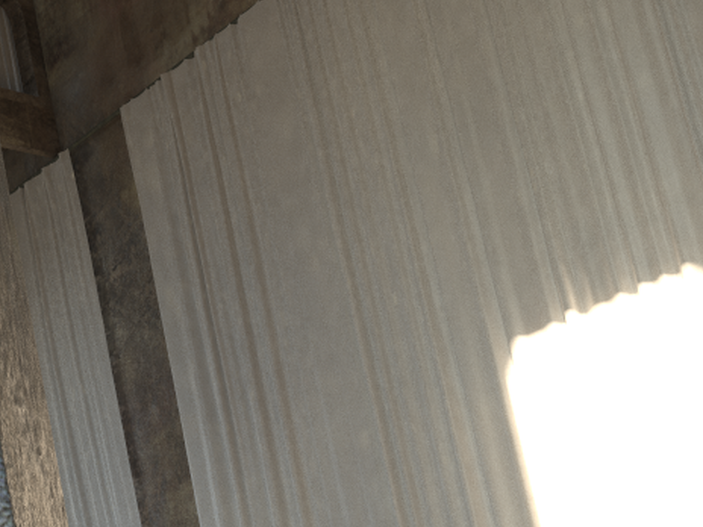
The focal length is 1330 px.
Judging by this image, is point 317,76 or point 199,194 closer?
point 317,76

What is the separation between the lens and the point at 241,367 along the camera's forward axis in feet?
44.0

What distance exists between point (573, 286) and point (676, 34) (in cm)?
202

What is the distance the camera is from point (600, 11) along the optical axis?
440 inches

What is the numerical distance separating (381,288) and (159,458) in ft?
11.8

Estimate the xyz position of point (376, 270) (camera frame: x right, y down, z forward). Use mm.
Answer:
(225, 72, 12310)

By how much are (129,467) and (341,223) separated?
3.84m

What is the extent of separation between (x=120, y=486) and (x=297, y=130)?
4358 millimetres

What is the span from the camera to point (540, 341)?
1109cm

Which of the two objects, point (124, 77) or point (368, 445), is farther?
point (124, 77)

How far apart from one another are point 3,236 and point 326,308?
11523 mm

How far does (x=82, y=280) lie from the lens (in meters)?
15.2

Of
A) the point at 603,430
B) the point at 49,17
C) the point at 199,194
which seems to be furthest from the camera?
the point at 49,17

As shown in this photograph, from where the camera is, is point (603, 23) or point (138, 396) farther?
point (138, 396)

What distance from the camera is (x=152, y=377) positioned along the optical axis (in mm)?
14498

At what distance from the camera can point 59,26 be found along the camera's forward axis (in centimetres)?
1627

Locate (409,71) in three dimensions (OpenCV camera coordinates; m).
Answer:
(0.51, -1.66, 12.40)

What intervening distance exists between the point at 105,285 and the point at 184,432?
2294 millimetres

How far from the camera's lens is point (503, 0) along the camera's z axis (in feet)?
38.8

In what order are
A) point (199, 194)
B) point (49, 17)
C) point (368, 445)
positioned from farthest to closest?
point (49, 17), point (199, 194), point (368, 445)

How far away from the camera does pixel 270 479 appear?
1284 cm

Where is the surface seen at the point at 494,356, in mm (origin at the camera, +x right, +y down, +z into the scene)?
(1205, 784, 11323)

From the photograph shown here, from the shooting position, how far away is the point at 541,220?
11170 millimetres
